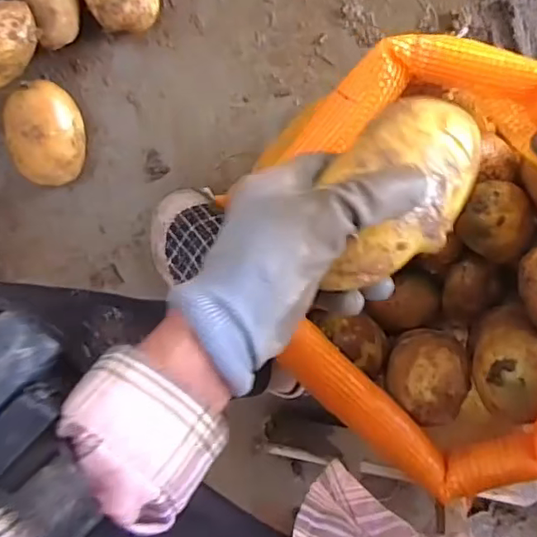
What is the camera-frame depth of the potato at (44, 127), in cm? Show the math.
Opposite edges: (44, 80), (44, 187)
Physical size across the line of sight ~ 11.3 cm
Apparent size = 187 - 80 = 107 px
Focal length ~ 570 px
Distance from the camera = focal length * physical size / apparent size = 570 * 11.3 / 107 = 60.2 cm
